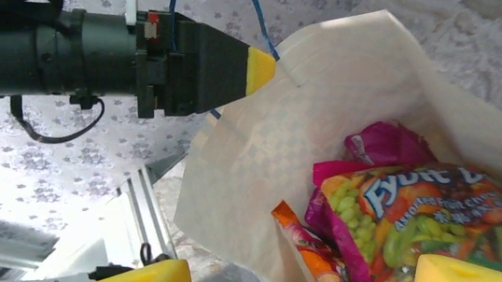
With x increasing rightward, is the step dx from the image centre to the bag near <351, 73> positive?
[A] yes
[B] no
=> [A]
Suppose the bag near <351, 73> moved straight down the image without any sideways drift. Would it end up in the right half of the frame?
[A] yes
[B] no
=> [A]
